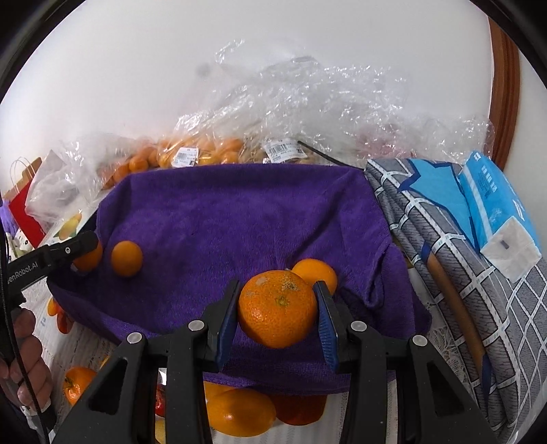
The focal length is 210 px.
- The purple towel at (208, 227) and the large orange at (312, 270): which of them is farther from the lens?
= purple towel
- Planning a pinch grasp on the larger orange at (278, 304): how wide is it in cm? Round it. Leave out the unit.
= 4
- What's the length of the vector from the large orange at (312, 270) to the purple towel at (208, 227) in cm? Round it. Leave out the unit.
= 12
